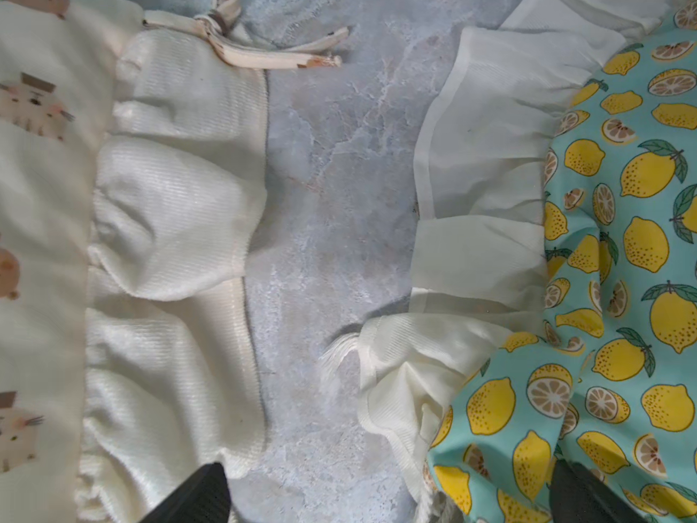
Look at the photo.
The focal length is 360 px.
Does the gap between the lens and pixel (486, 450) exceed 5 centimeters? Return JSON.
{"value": true}
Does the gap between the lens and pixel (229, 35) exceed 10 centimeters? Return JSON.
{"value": true}
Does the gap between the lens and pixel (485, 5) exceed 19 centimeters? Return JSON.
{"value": true}
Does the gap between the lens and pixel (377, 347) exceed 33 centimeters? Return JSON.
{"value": false}
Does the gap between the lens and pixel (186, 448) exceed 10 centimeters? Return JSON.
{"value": true}
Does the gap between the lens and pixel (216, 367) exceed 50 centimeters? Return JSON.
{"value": false}
